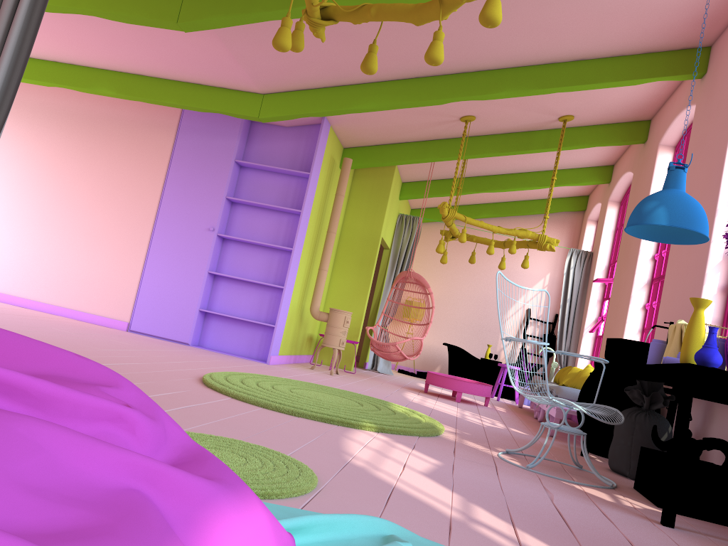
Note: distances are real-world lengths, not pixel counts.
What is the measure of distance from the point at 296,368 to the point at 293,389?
8.77 feet

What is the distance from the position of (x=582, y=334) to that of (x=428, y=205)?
4.08 meters

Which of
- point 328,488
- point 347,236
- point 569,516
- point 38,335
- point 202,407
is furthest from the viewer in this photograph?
point 347,236

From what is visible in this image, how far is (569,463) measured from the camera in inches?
180

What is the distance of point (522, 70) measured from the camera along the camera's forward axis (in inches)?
258

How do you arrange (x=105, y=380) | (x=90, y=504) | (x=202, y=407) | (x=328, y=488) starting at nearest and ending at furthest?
(x=90, y=504) → (x=105, y=380) → (x=328, y=488) → (x=202, y=407)

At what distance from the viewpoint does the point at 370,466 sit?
3.02 meters

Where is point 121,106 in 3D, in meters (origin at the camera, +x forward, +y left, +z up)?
(8.09, 3.11, 2.22)

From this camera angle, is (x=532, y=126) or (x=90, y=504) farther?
(x=532, y=126)

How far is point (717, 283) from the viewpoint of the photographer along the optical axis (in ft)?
17.0

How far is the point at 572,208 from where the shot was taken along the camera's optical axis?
12.3 meters

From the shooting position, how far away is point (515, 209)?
40.8 feet

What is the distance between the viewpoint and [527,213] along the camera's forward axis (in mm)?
12392

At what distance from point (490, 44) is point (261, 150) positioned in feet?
10.6

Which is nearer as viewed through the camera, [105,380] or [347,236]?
[105,380]

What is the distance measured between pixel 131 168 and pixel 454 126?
417cm

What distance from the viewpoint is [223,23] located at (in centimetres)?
497

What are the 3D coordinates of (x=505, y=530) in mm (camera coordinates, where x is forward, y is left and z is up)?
(2400, -540, -951)

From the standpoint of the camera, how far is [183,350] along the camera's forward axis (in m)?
6.89

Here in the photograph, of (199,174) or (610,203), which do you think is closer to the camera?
(199,174)

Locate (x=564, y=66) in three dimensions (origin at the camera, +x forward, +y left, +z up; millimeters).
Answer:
(6480, -2057, 2198)

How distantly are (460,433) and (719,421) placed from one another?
182 cm

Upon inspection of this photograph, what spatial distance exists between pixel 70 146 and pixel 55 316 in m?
2.21
